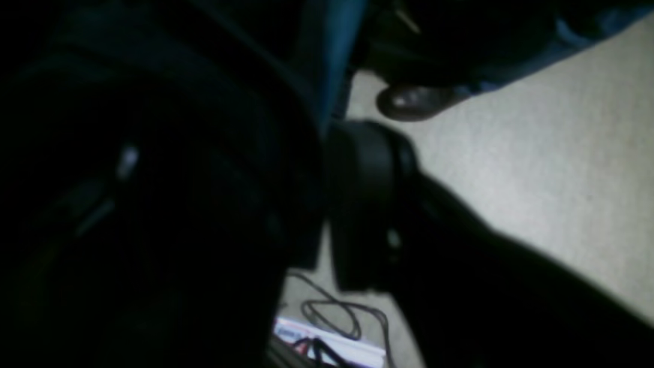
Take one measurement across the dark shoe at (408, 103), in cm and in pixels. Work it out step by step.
True size ≈ 20.1 cm
Edges: (376, 103), (458, 103)
Size in the image = 458 − 376 = 82 px
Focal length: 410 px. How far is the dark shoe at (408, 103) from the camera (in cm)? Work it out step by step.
Depth = focal length × true size ÷ size in the image = 410 × 20.1 ÷ 82 = 100.5 cm
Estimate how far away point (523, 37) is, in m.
0.766
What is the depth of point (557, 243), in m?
1.089
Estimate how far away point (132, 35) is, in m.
0.133
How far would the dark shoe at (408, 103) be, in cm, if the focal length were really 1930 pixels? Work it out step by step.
Depth = focal length × true size ÷ size in the image = 1930 × 20.1 ÷ 82 = 473.1 cm
